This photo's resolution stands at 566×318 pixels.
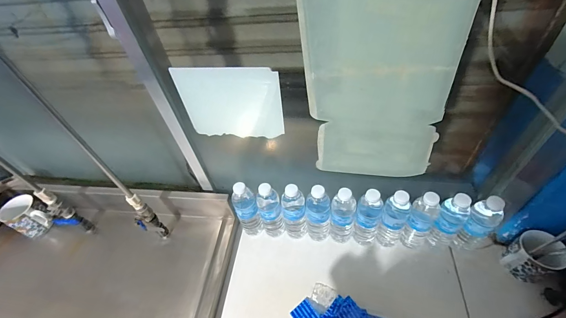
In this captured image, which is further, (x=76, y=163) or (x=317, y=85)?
(x=76, y=163)

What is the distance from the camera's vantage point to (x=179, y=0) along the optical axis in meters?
0.64

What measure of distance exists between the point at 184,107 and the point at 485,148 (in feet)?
2.69

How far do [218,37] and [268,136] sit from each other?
31.8 centimetres

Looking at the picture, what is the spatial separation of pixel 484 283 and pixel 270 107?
2.153 feet

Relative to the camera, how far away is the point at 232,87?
0.52 m

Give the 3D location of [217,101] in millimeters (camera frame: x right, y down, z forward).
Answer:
(-129, -113, 547)

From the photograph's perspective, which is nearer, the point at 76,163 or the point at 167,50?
the point at 167,50

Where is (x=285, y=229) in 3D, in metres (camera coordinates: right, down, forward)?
(0.008, 0.204, 0.800)

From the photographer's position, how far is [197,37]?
28.08 inches

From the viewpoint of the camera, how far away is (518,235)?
2.167 feet

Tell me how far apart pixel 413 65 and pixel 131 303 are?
81.1 cm

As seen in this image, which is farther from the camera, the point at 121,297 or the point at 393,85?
the point at 121,297

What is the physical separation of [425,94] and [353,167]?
0.23 m

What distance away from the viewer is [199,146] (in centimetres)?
65.9

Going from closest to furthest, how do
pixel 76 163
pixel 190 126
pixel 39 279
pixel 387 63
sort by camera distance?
pixel 387 63 < pixel 190 126 < pixel 39 279 < pixel 76 163

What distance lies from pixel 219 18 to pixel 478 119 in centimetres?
77.0

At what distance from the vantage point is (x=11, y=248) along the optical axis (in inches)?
32.59

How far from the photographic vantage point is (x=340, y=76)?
0.46 metres

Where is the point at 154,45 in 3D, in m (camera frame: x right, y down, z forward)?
(-0.234, -0.206, 0.502)

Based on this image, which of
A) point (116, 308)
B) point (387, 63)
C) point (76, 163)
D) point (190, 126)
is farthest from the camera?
point (76, 163)

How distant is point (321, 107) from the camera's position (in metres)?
0.51

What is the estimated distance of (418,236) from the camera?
0.72 m
